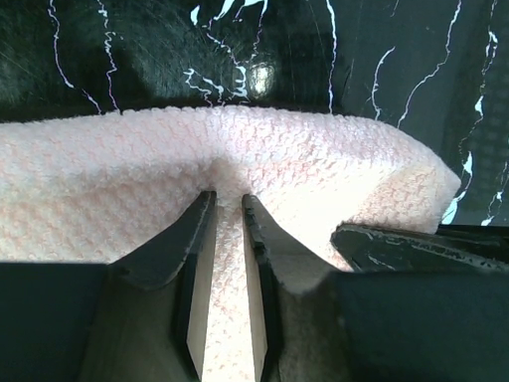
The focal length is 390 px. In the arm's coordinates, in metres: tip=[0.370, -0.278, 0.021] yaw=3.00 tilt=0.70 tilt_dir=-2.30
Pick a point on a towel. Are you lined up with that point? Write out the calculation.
Towel: at (79, 189)
Where the gripper would land if it went straight down: (227, 206)
Gap right in the image: about -0.053 m
Gap up in the image: about 0.017 m
Image right, in the arm's axes = (cos(yaw), sin(yaw)) = (cos(3.00), sin(3.00)) = (-0.990, 0.141)
Image up, in the arm's axes = (-sin(yaw), cos(yaw)) = (-0.141, -0.990)
Move = gap right * image right + gap up * image up = -0.053 * (-0.990, 0.141) + 0.017 * (-0.141, -0.990) = (0.050, -0.024) m
Goal = tip + move = (0.370, -0.278) + (0.050, -0.024) = (0.420, -0.302) m
Distance to move = sqrt(0.050^2 + (-0.024)^2) = 0.055 m
Lined up (within 0.02 m)? 0.055 >= 0.02, so no
